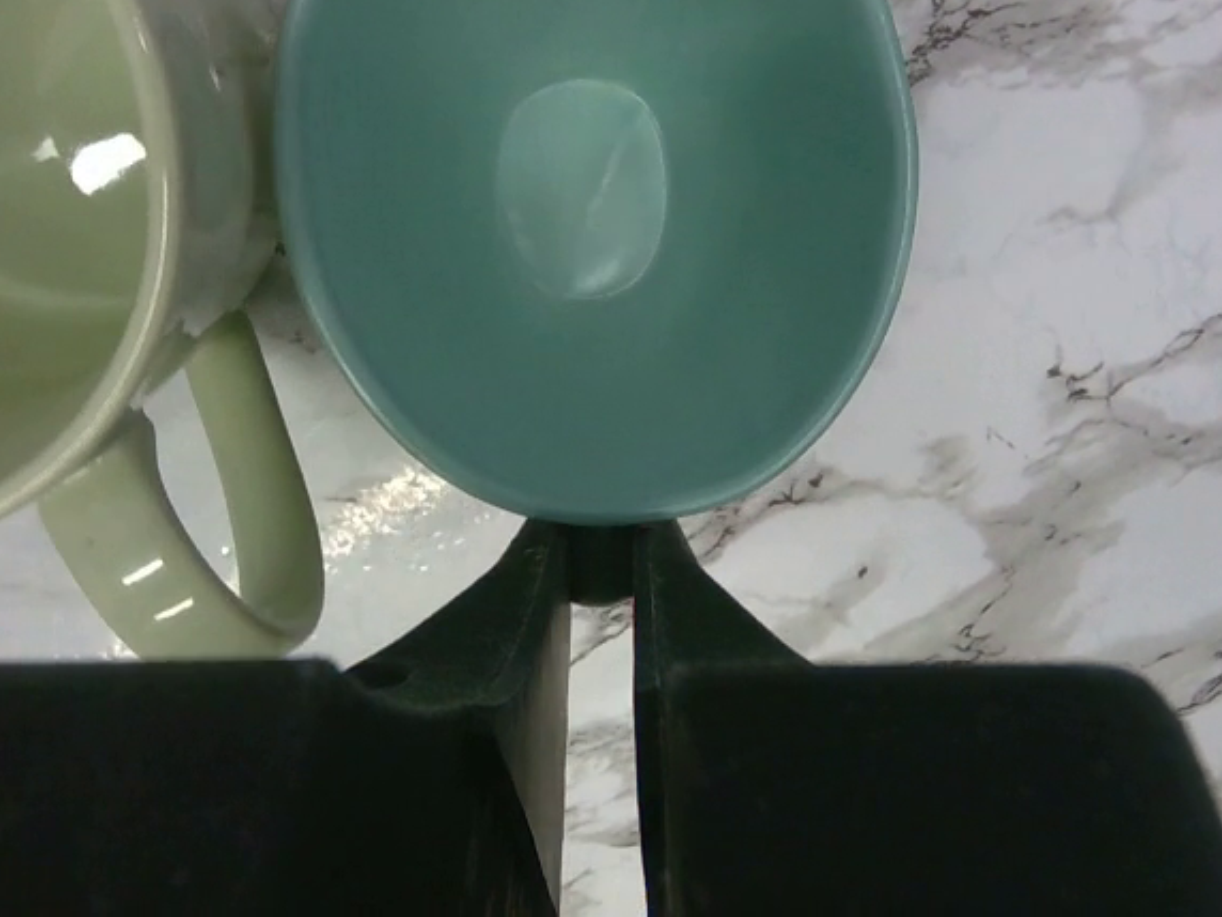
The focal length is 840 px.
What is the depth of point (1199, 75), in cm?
19.1
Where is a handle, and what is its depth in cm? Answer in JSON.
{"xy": [131, 554], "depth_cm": 10.0}
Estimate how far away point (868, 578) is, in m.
0.219
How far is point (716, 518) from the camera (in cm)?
20.4
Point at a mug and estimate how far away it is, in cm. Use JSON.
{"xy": [597, 189], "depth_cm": 16.7}
